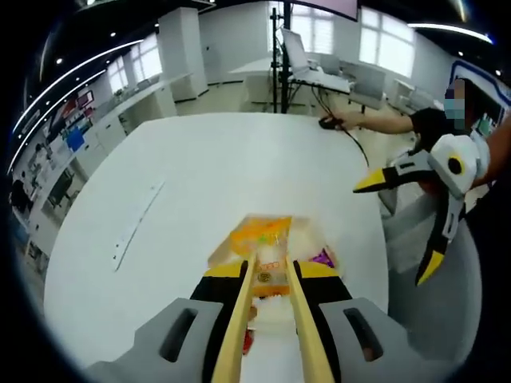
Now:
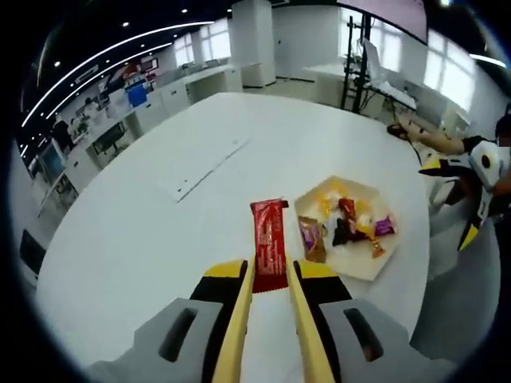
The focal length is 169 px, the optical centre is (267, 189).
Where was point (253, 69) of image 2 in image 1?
[185, 81]
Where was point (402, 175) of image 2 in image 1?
[341, 178]
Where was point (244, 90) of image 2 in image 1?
[177, 106]
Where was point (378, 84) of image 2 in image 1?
[303, 74]
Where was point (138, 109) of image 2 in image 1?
[78, 153]
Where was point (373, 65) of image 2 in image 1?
[296, 54]
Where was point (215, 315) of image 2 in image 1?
on the gripper
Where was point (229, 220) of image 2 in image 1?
[159, 285]
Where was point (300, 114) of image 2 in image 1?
[218, 132]
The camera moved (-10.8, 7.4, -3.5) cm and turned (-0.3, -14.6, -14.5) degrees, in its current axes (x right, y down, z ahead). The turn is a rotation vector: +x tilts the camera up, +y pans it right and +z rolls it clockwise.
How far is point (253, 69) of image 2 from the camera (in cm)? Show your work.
In image 1: (185, 81)
Lens distortion: too large to triangulate
Estimated depth: about 333.5 cm
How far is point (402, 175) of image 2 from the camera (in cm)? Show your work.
In image 1: (341, 178)
Lens distortion: too large to triangulate
Estimated depth: about 37.8 cm
